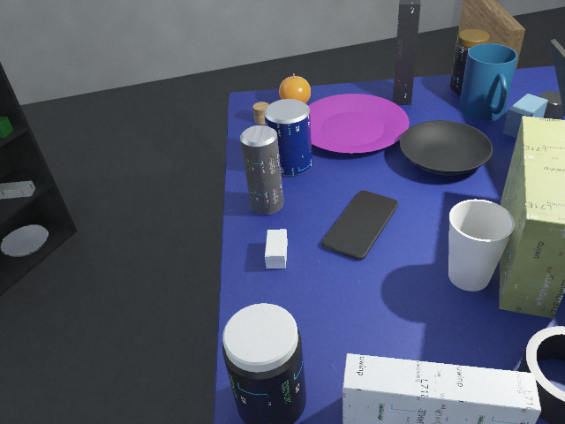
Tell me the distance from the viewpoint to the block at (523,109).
about 91.0 cm
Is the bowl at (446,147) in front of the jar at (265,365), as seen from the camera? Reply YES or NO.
NO
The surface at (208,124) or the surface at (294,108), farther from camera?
the surface at (208,124)
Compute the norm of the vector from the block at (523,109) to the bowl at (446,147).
about 15.3 cm
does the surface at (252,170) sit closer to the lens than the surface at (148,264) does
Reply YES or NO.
YES
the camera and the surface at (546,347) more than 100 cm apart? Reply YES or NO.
NO
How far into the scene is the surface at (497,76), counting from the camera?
about 91.9 cm
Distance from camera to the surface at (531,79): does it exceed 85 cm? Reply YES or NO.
YES
